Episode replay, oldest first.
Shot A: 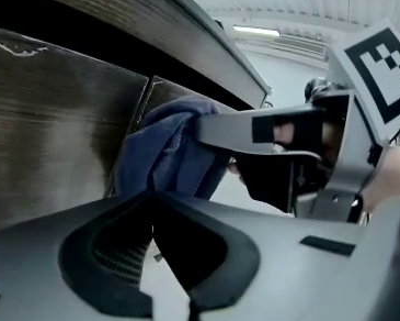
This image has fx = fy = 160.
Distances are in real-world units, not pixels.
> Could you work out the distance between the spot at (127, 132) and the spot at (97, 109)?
Close to 4.9 centimetres.
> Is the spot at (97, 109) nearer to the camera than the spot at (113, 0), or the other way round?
The spot at (113, 0) is nearer.
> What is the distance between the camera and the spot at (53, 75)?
Looks like 7.9 centimetres.
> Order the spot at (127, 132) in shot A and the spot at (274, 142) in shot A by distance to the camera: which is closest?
That's the spot at (274, 142) in shot A.
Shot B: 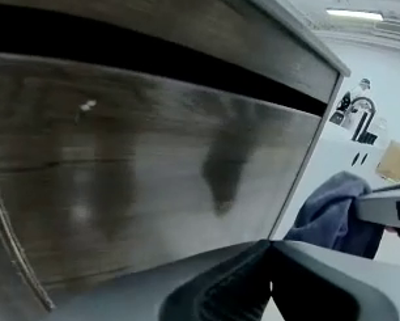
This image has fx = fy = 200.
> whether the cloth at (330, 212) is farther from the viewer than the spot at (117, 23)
yes
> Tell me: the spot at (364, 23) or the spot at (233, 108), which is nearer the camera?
Going with the spot at (233, 108).
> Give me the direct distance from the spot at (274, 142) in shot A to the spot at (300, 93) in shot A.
About 457.3 centimetres.
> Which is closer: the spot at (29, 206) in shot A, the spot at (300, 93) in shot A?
Closer: the spot at (29, 206) in shot A
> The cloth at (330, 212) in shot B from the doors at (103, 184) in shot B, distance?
My estimate is 21.1 centimetres.
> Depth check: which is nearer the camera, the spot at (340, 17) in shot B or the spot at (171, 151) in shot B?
The closer one is the spot at (171, 151) in shot B.
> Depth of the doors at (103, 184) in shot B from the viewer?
It's 16.2 centimetres away.
